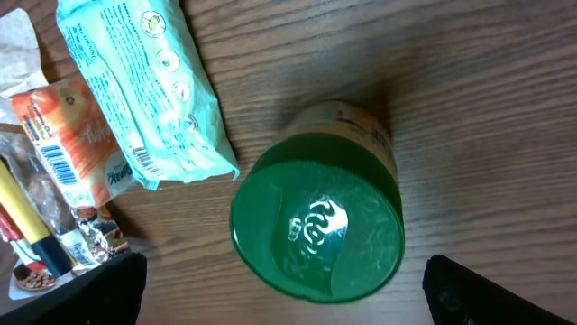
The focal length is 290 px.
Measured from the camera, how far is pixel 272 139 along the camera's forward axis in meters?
0.19

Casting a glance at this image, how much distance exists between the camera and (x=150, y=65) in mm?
159

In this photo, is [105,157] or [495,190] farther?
[105,157]

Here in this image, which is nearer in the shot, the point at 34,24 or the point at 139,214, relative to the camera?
the point at 34,24

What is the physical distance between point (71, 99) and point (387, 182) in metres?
0.18

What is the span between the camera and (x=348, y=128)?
120 mm

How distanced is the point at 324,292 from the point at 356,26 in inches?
4.99

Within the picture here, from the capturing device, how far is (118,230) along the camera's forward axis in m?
0.24

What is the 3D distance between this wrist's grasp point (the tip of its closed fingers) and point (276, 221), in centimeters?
1.8

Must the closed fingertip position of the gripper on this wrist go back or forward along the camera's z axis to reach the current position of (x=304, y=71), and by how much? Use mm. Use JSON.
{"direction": "forward", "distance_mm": 70}

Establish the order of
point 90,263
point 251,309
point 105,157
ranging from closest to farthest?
point 105,157, point 90,263, point 251,309

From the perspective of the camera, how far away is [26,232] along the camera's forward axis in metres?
0.23

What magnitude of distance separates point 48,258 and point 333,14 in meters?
0.27

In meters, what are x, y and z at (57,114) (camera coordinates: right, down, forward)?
(-0.128, -0.026, 0.162)

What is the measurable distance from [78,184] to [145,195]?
0.07 m

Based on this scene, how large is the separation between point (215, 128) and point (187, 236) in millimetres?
112

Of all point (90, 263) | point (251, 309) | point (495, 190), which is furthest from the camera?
point (251, 309)

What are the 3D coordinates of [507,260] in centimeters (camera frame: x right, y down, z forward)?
(13.7, 6.1, 17.9)

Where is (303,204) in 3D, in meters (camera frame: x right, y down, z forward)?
(0.006, 0.015, 0.102)

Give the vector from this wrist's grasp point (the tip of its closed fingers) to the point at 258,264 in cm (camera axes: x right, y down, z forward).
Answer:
(-1.1, 0.7, 2.2)

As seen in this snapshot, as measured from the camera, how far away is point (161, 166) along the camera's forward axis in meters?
0.19

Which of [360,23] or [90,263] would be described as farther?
[90,263]

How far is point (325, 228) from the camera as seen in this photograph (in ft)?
0.34

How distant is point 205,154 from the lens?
0.18 metres

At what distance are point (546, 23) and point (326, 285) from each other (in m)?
0.15

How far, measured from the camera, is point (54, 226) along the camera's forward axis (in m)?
0.23

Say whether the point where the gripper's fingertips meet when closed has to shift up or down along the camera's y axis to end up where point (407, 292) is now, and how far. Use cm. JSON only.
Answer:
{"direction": "down", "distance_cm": 5.9}
